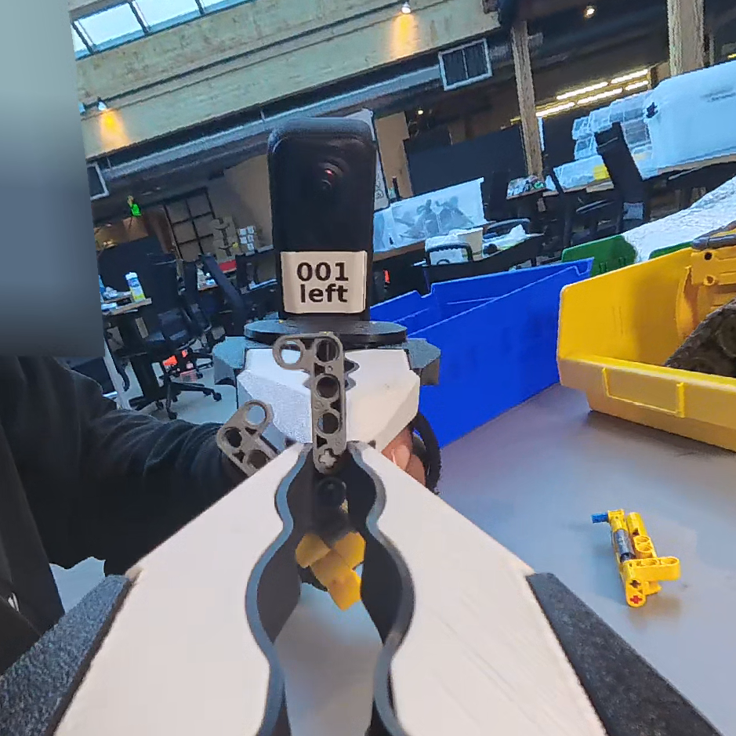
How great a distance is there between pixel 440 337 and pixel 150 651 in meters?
0.462

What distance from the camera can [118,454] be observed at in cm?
39.2

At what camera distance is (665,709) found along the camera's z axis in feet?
0.225

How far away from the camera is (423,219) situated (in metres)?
2.995

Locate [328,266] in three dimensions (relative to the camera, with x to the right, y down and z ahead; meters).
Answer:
(-0.019, -0.042, 0.307)

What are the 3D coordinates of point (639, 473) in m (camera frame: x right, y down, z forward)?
(0.173, 0.072, 0.407)

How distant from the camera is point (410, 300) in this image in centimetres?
78.6

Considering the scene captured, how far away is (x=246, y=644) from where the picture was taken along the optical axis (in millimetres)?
76

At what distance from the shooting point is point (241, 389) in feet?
0.707

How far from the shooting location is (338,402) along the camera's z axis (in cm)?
14.6

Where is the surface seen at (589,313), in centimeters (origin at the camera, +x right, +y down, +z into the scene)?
(17.8, -3.5, 54.2)

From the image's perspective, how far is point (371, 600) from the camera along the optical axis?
0.343 ft

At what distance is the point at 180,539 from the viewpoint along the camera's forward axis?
9.7cm
